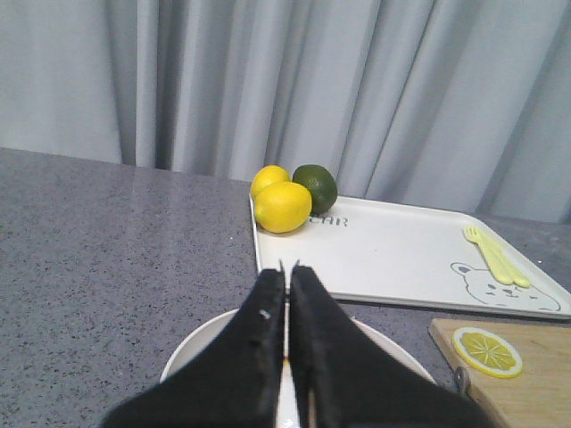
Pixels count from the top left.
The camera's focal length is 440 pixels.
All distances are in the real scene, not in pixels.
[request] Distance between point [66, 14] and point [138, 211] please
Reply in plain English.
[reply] Going straight from point [66, 14] to point [138, 211] covers 11.9 inches.
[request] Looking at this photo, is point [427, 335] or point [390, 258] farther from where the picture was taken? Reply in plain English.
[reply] Looking at point [427, 335] and point [390, 258], the one further back is point [390, 258].
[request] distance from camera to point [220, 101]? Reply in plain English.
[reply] Point [220, 101] appears at a camera distance of 28.0 inches.
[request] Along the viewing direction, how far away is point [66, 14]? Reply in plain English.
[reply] The distance from the camera to point [66, 14] comes out to 24.1 inches.
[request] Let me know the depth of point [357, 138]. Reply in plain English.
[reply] The depth at point [357, 138] is 29.0 inches.
